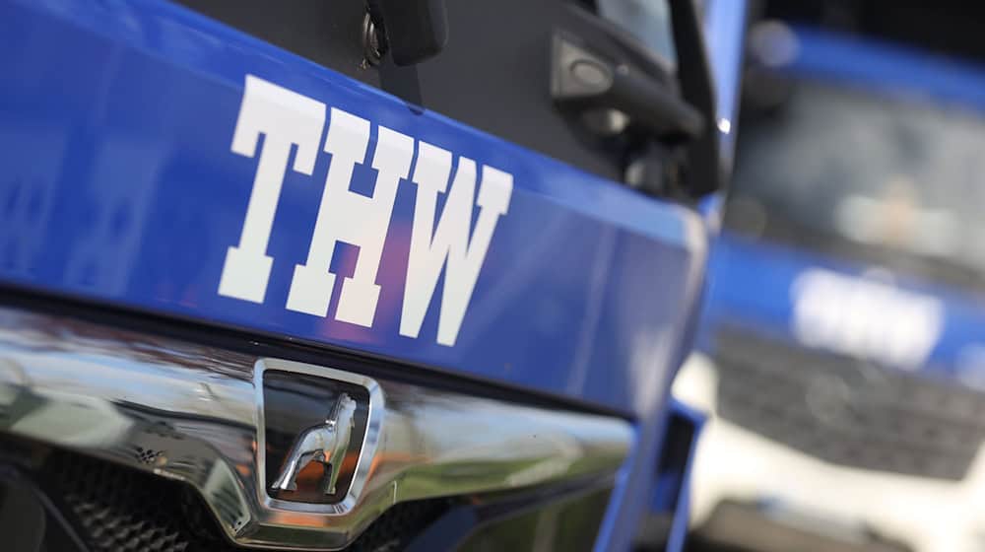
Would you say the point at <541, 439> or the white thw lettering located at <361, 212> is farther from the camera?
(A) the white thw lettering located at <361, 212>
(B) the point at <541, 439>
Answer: B
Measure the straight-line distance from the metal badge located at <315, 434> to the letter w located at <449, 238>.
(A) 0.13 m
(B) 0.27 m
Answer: B
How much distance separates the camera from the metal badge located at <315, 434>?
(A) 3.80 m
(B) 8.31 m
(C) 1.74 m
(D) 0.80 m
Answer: C
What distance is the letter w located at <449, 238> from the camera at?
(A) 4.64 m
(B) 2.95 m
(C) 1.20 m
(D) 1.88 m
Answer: D
